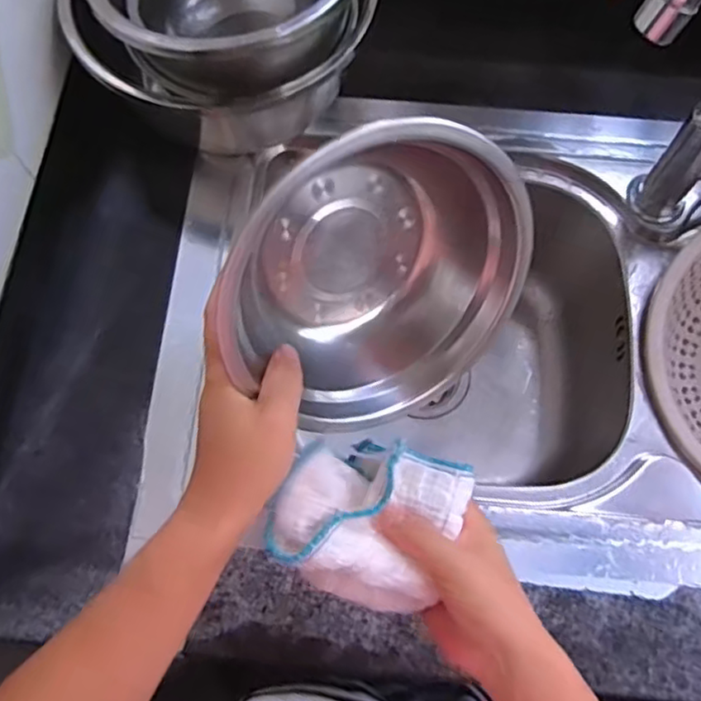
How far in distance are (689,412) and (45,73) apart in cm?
68.8

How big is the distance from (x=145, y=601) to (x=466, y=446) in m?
0.48

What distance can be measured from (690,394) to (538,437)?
163 mm

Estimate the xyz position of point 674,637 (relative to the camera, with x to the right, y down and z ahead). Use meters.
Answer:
(0.251, 0.223, 0.514)

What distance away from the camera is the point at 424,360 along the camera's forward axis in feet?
1.41

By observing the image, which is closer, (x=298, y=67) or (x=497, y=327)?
(x=497, y=327)

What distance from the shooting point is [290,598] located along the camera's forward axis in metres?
0.52

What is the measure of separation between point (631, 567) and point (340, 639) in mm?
239

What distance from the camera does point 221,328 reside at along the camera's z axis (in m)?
0.34

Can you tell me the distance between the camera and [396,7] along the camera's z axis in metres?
0.69

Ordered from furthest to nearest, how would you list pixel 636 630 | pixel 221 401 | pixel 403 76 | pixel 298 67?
pixel 403 76, pixel 298 67, pixel 636 630, pixel 221 401

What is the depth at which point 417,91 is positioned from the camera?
0.73 metres

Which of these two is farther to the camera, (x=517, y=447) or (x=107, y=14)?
(x=517, y=447)

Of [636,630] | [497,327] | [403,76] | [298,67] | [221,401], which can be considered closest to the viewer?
[221,401]

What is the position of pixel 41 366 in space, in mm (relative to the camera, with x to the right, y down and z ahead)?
(-266, 14, 571)

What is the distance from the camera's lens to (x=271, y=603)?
517 millimetres

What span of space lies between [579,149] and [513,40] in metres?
0.14

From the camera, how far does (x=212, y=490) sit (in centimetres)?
35.3

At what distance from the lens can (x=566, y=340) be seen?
0.73m

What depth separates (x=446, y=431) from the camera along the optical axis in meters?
0.76

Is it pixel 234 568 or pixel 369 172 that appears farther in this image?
pixel 234 568

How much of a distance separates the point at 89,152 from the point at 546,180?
45.1 centimetres

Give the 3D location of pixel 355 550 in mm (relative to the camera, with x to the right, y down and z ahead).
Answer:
(3, 121, 402)
